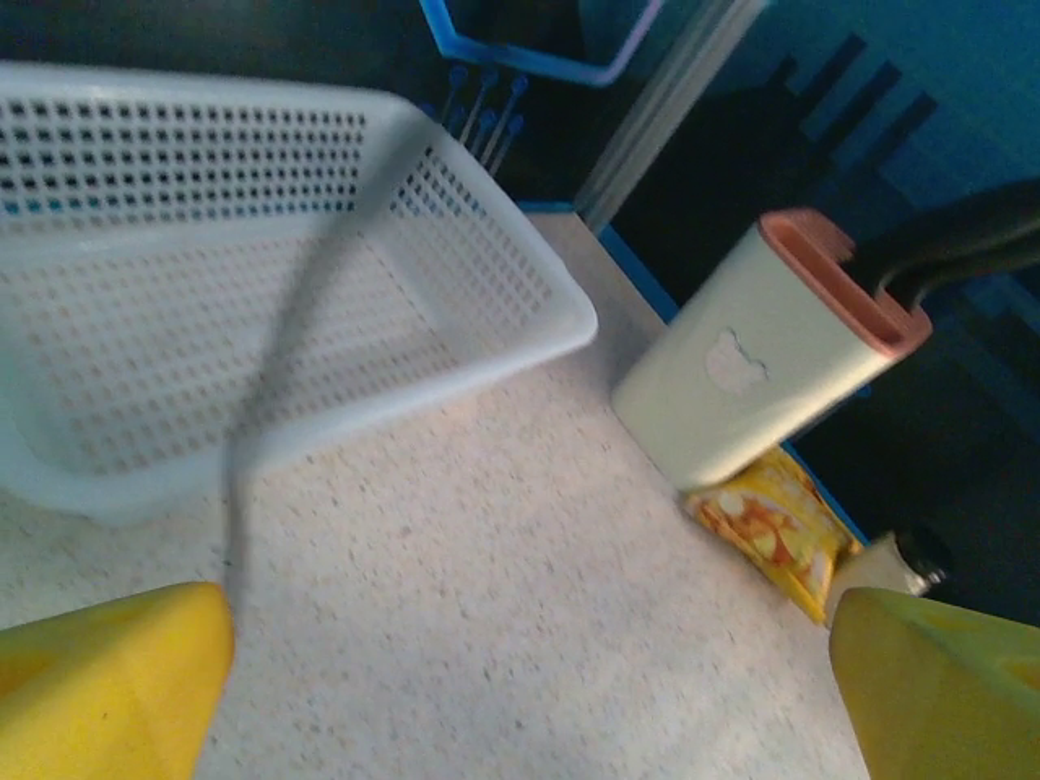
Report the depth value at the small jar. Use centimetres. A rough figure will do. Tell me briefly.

Roughly 46 cm from the viewpoint.

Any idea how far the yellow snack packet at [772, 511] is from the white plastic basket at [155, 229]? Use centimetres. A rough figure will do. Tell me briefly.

Estimated: 50 cm.

